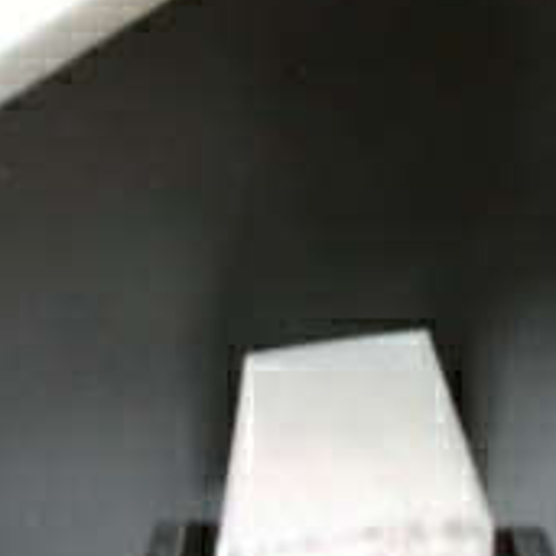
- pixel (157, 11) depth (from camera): 8.6 centimetres
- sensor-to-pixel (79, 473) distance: 10.0 centimetres
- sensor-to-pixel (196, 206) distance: 9.1 centimetres
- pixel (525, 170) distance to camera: 8.5 centimetres
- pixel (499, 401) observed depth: 9.2 centimetres
